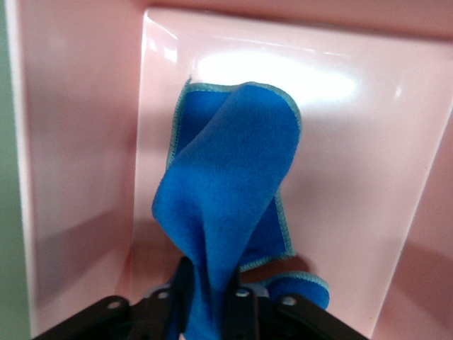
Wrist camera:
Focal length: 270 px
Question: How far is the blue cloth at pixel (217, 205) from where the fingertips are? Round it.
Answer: 5 centimetres

